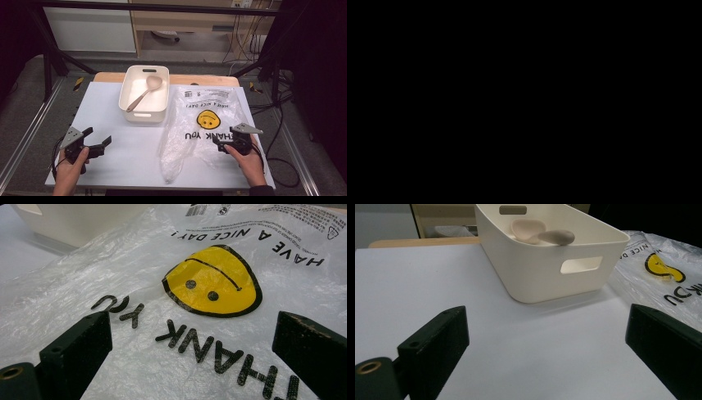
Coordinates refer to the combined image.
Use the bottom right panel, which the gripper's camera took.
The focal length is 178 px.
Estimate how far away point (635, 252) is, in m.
0.440
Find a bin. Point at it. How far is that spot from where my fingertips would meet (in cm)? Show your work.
Where the fingertips would meet: pixel (544, 312), depth ~ 11.2 cm
Bin: pixel (547, 273), depth ~ 22.6 cm
Ahead = object depth - fingertip depth = 22.6 - 11.2 = 11.4 cm
Right of the fingertips ~ 1.5 cm
Down from the fingertips ~ -4.2 cm
Straight-line distance = sqrt(ahead**2 + right**2 + down**2) = sqrt(11.4**2 + 1.5**2 + (-4.2)**2) = 12.2 cm
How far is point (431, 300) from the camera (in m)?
0.244
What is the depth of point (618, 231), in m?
0.285
